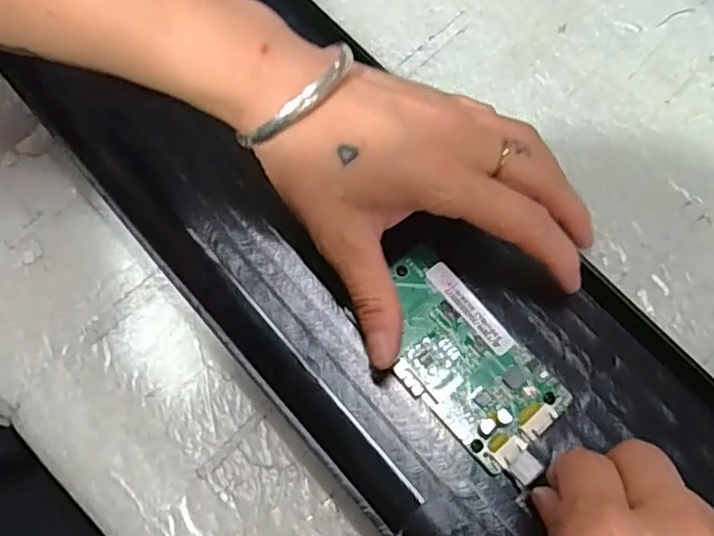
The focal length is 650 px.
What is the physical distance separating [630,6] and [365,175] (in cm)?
20.8

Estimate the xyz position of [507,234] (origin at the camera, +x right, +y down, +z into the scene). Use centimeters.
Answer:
(5.9, -1.3, 24.9)

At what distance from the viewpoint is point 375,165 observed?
0.800 ft

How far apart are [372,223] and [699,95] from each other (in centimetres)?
19.8

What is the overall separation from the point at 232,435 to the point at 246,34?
0.525 feet

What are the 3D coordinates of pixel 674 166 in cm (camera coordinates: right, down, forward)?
(15.7, -5.0, 31.1)

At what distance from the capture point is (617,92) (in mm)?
328

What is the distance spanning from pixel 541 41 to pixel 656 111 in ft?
0.231

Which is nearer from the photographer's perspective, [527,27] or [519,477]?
[519,477]

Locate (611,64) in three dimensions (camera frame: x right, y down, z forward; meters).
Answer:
(0.134, -0.107, 0.333)

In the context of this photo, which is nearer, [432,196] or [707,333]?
[432,196]

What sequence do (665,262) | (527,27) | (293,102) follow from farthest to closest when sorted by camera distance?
(527,27) → (665,262) → (293,102)

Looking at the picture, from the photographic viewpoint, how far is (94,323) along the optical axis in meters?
0.295

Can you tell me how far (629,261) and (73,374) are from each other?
0.255 meters

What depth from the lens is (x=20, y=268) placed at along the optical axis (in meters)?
0.305

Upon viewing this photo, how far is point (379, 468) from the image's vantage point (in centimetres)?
26.4

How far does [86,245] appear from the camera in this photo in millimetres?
308

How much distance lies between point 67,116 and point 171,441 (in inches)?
6.26

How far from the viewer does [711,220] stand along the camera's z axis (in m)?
0.301

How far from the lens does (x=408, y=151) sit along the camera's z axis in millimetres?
244

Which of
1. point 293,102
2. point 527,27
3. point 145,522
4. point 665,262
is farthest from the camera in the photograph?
point 527,27

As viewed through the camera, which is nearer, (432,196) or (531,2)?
(432,196)

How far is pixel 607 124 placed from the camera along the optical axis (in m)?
0.321
